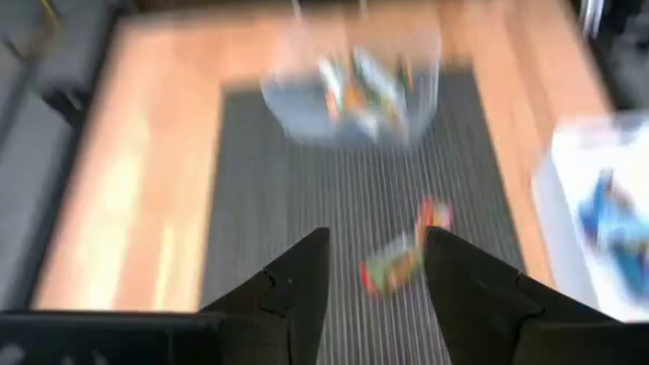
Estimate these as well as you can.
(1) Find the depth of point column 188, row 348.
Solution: 3.7 cm
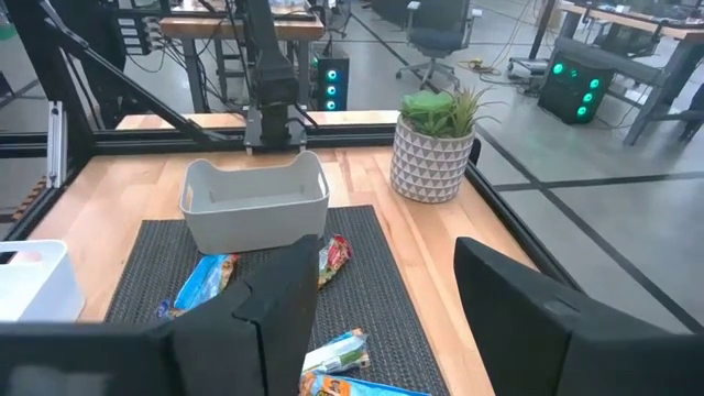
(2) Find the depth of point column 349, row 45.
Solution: 448.0 cm
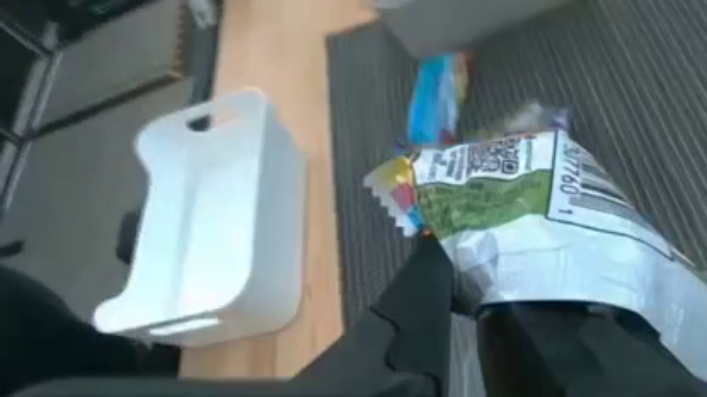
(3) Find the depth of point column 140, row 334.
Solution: 43.6 cm
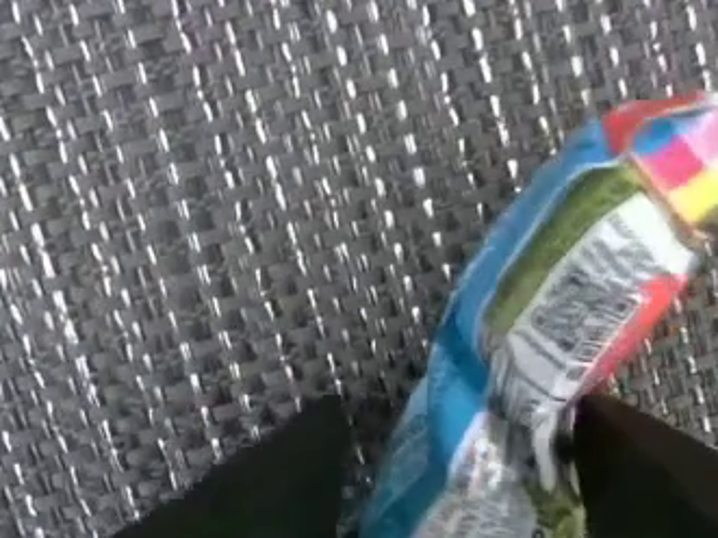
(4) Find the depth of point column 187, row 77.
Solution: 11.0 cm
